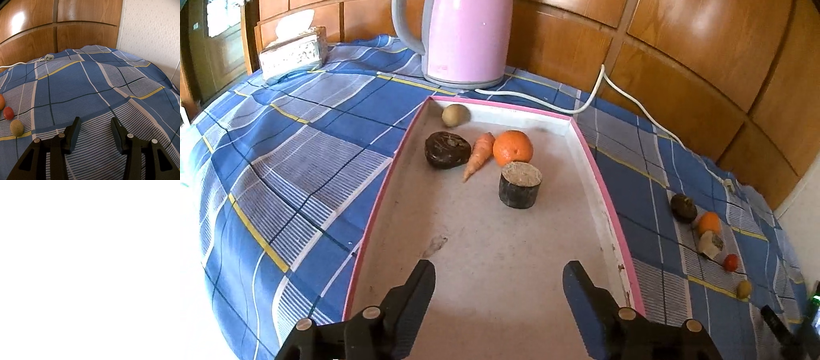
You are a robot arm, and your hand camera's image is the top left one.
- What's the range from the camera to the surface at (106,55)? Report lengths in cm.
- 35.9 cm
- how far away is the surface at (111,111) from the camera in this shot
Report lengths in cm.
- 13.4 cm
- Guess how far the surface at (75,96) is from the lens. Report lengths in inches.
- 6.3 in
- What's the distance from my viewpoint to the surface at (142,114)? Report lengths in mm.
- 108 mm
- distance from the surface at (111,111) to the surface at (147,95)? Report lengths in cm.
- 10.4 cm
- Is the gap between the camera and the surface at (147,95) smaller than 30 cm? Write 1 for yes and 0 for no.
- 1
